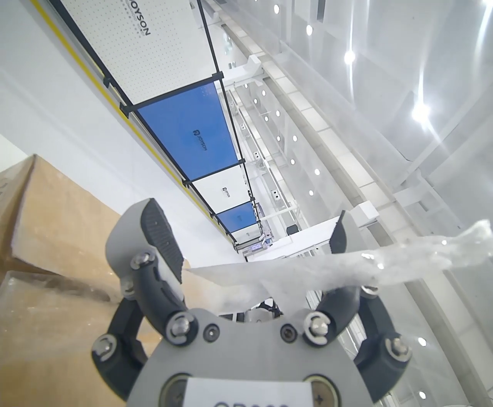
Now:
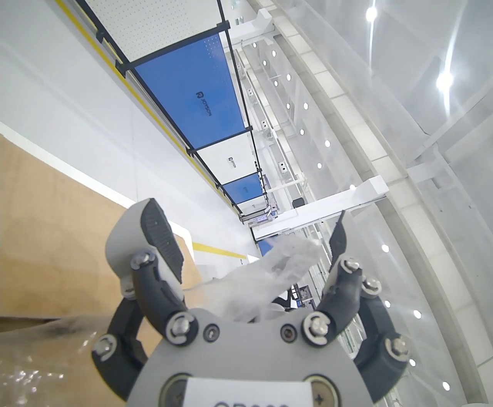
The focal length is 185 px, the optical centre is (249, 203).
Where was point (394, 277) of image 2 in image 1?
[394, 303]
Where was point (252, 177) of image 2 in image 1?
[245, 206]
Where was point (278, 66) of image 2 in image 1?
[268, 104]
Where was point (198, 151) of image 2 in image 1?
[193, 182]
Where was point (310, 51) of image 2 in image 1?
[296, 91]
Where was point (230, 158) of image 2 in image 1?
[224, 189]
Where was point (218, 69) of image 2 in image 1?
[213, 110]
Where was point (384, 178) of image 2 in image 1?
[373, 203]
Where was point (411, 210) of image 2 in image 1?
[402, 233]
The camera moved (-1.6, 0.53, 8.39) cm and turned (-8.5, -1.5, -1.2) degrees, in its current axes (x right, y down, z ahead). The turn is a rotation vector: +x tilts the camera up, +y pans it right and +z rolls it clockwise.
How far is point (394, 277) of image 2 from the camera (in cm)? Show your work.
Match in image 1: (394, 303)
Lens distortion: too large to triangulate
Depth by eye ≈ 489.3 cm
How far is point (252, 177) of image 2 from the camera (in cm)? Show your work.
Match in image 1: (245, 206)
Lens distortion: small
Without the rotation = (245, 206) rotated by (8.5, 1.5, 1.2) degrees = (250, 178)
Disparity in x = 250 − 252 = -2 px, too small to triangulate
Depth by eye ≈ 399.8 cm
